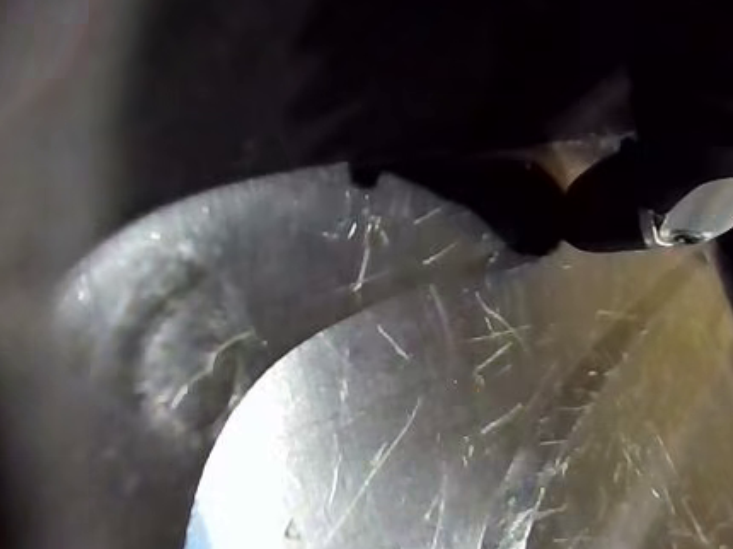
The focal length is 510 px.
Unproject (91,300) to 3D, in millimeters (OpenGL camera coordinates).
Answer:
(-30, -3, -61)

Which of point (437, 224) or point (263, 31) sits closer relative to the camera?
point (263, 31)

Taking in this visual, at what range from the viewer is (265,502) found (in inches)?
2.68

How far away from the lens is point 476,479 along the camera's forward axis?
0.086 metres

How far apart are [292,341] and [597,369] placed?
2.73 inches

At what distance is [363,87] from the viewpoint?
0.078 m

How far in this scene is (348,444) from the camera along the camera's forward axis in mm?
76

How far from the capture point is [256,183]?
0.257 ft

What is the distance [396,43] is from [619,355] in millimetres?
82

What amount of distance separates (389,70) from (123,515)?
0.067 meters

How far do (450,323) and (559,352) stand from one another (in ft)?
0.089

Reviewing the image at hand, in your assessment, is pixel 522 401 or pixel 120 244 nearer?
pixel 120 244

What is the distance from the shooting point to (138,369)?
68 millimetres

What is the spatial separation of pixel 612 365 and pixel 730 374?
5.1 centimetres

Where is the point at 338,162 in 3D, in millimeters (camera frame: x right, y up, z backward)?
(-4, 17, -82)

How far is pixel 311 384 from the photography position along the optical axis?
0.077 meters

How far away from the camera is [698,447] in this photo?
4.55 inches

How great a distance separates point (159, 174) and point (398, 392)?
4.7 cm

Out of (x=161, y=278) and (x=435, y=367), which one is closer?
(x=161, y=278)

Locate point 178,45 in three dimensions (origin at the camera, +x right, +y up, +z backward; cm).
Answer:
(-2.1, 2.7, -6.3)

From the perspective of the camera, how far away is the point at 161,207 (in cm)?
7.3
